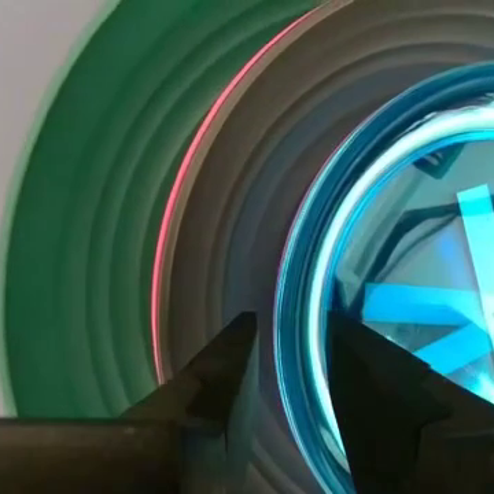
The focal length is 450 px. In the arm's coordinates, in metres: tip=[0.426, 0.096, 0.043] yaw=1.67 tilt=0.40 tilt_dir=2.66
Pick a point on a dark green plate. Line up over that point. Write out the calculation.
Dark green plate: pixel (67, 276)
Where the gripper would land: (271, 317)
Error right in the picture ≈ -0.055 m
Error up in the picture ≈ 0.012 m
Picture right, in the arm's axes = (cos(yaw), sin(yaw)) = (cos(1.67), sin(1.67)) = (-0.099, 0.995)
Picture up, in the arm's axes = (-sin(yaw), cos(yaw)) = (-0.995, -0.099)
Move = error right * picture right + error up * picture up = -0.055 * (-0.099, 0.995) + 0.012 * (-0.995, -0.099) = (-0.006, -0.056) m
Target = tip + move = (0.426, 0.096) + (-0.006, -0.056) = (0.420, 0.040) m
Distance to move = sqrt((-0.006)^2 + (-0.056)^2) = 0.056 m
Already lined up (within 0.02 m)? 0.056 >= 0.02, so no
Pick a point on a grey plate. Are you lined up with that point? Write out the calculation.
Grey plate: pixel (238, 194)
Where the gripper would land: (271, 317)
Error right in the picture ≈ -0.009 m
Error up in the picture ≈ 0.034 m
Picture right, in the arm's axes = (cos(yaw), sin(yaw)) = (cos(1.67), sin(1.67)) = (-0.099, 0.995)
Picture up, in the arm's axes = (-sin(yaw), cos(yaw)) = (-0.995, -0.099)
Move = error right * picture right + error up * picture up = -0.009 * (-0.099, 0.995) + 0.034 * (-0.995, -0.099) = (-0.033, -0.012) m
Target = tip + move = (0.426, 0.096) + (-0.033, -0.012) = (0.393, 0.084) m
Distance to move = sqrt((-0.033)^2 + (-0.012)^2) = 0.035 m
Lined up (within 0.02 m)? 0.035 >= 0.02, so no
